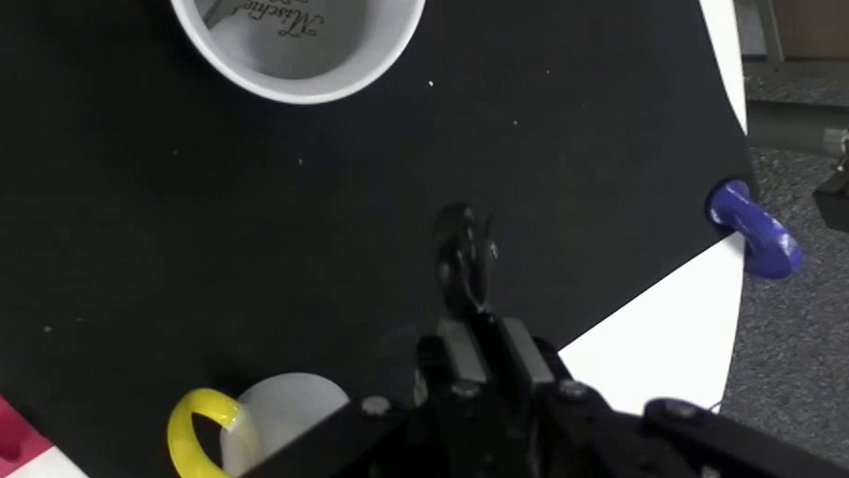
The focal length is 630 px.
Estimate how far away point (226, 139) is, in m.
0.312
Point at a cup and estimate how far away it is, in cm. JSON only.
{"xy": [309, 36], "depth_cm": 30.1}
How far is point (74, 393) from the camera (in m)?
0.333
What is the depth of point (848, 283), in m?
1.474
